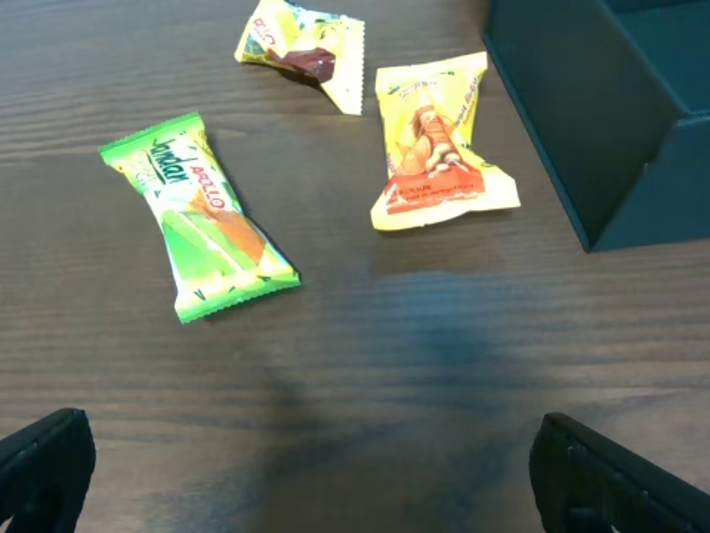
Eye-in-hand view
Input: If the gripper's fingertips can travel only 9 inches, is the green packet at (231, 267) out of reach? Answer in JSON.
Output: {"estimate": false}
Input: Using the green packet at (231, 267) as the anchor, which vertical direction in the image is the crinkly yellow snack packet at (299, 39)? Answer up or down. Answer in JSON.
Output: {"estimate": "up"}
